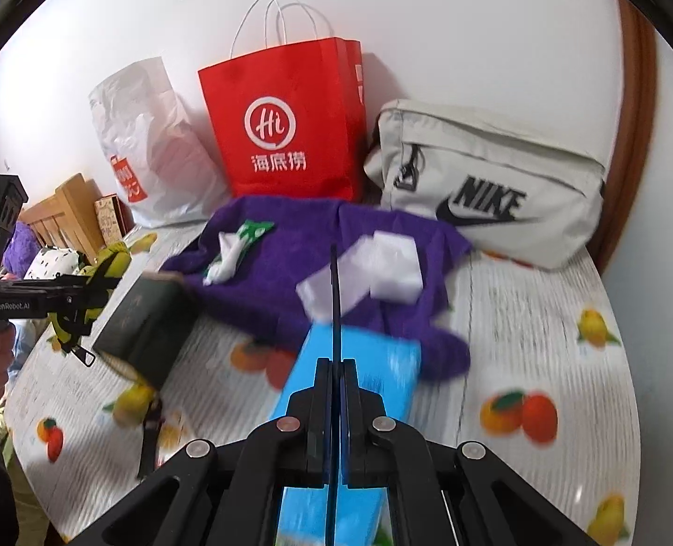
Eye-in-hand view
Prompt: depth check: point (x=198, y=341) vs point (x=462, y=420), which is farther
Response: Point (x=198, y=341)

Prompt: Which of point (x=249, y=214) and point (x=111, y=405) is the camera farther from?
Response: Point (x=249, y=214)

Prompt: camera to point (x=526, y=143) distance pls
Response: Approximately 28.4 cm

